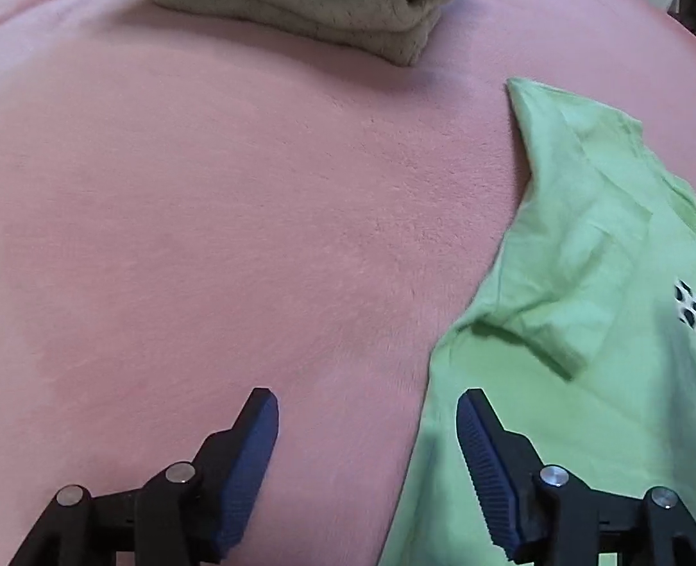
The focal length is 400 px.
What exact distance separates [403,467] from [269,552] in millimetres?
59

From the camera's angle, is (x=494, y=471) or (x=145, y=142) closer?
(x=494, y=471)

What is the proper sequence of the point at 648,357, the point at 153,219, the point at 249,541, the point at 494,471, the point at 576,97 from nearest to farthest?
1. the point at 494,471
2. the point at 249,541
3. the point at 153,219
4. the point at 648,357
5. the point at 576,97

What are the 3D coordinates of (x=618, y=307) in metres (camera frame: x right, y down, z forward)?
(0.153, 0.012, 0.187)

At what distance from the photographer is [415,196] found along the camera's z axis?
0.193 metres

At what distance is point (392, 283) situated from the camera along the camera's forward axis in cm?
16.8

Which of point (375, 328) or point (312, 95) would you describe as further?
point (312, 95)

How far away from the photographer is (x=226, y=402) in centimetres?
13.4

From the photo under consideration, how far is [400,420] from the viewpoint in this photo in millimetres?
144

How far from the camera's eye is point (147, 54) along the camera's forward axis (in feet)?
0.655

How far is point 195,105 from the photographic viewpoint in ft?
0.617

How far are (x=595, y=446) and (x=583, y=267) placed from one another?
0.314 feet

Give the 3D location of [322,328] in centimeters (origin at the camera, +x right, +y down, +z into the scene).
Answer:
(-1.0, 1.7, 15.3)

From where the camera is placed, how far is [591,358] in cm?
16.8

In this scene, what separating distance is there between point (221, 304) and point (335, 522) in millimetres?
92

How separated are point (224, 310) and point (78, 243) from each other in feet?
0.248

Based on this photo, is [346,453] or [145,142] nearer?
[346,453]

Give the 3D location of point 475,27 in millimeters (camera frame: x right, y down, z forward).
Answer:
(113, -234, 294)

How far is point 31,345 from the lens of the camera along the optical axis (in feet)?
0.401

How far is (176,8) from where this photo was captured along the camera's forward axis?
22.9cm

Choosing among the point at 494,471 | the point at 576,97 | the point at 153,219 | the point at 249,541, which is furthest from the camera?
the point at 576,97

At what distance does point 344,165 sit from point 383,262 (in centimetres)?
5.6

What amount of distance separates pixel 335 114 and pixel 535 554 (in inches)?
8.39
